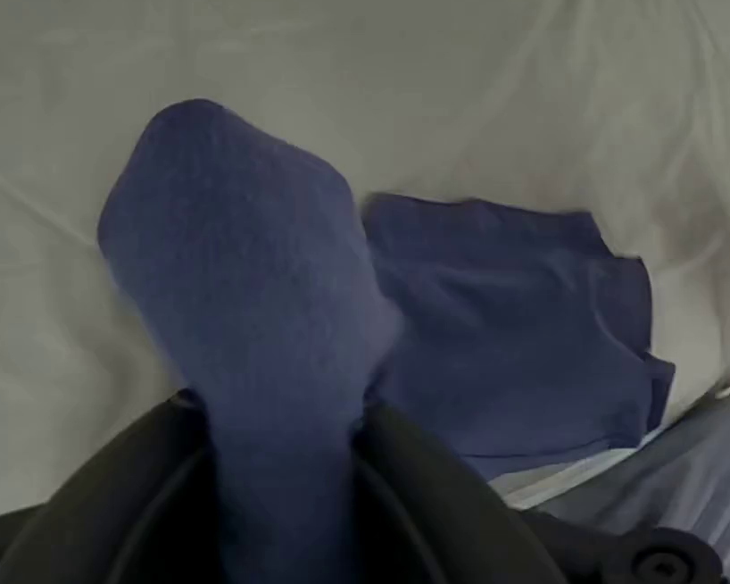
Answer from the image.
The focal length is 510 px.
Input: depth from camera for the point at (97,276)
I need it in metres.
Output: 0.278 metres.
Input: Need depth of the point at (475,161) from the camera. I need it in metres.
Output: 0.347 metres.
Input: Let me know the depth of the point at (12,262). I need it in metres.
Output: 0.267 metres.
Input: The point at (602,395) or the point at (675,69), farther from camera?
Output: The point at (675,69).
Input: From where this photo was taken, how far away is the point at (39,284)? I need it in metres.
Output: 0.269 metres.
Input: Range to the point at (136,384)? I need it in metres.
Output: 0.272 metres.
